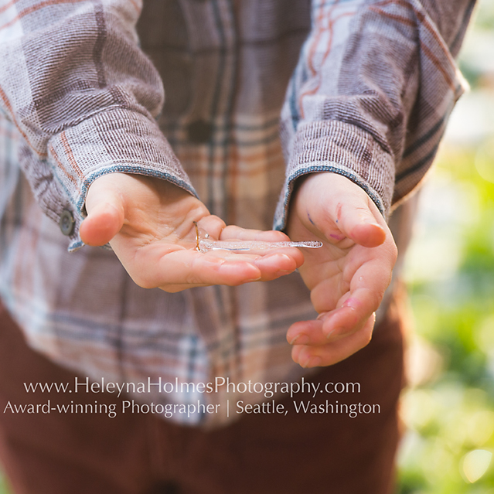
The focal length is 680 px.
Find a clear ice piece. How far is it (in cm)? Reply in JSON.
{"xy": [250, 244], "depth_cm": 37.1}
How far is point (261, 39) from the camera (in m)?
0.48
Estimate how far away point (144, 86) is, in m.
0.40
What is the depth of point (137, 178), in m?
0.37
